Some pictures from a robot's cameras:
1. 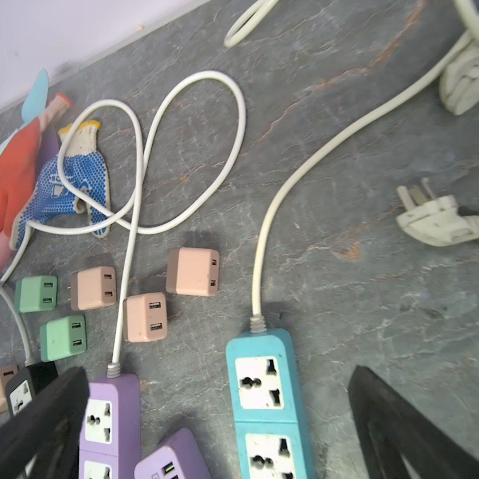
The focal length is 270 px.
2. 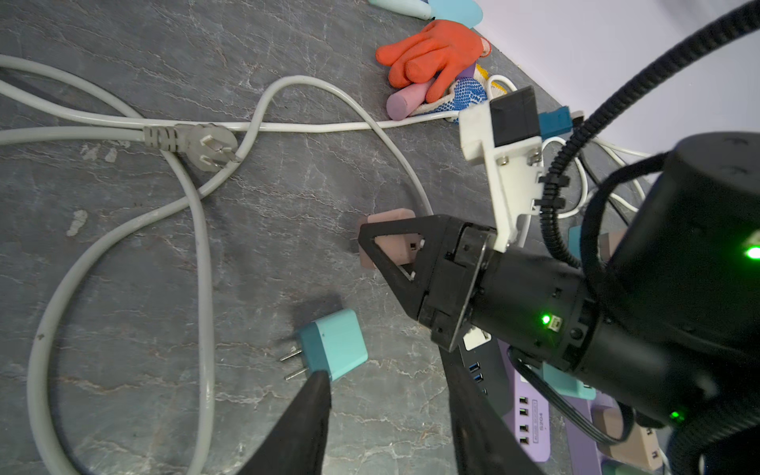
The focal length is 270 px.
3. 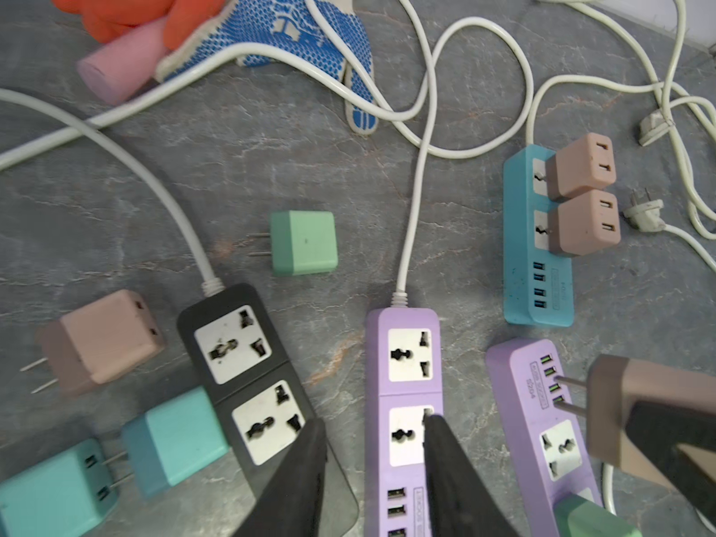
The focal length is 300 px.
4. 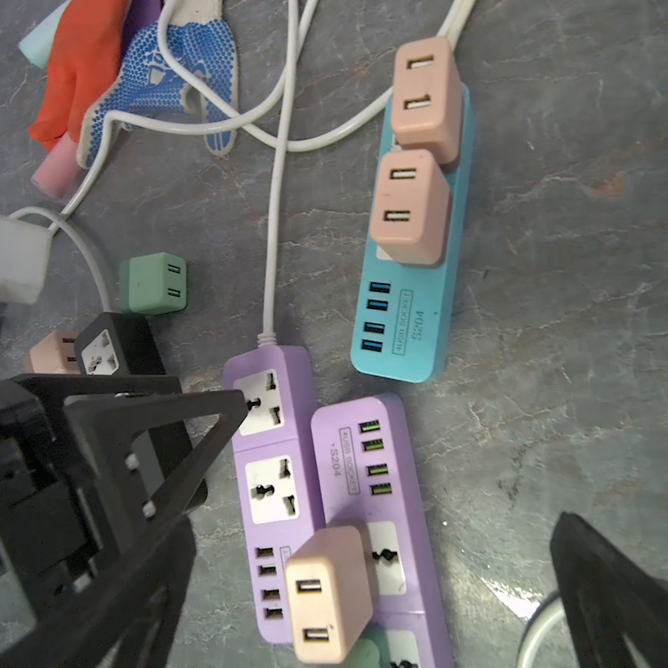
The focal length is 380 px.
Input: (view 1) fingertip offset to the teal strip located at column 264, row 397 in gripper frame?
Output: To get to the teal strip located at column 264, row 397: 3.7cm right, 11.1cm down and 6.7cm forward.
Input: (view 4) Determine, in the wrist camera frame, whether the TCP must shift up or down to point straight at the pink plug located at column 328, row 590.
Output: In the picture, down.
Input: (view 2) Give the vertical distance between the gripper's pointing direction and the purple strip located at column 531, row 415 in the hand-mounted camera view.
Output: The purple strip located at column 531, row 415 is 17.8cm down.
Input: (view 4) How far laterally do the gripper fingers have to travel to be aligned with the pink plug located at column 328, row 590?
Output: Estimate: 1.7cm left.
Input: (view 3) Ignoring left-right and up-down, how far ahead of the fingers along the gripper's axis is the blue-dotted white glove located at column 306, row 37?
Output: 24.8cm more.
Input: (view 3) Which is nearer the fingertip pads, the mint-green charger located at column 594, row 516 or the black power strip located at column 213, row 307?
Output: It would be the black power strip.
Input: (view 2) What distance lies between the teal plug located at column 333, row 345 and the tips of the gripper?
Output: Close to 11.5cm.
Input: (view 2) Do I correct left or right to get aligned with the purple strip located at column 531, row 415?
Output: Pretty sure it's right.
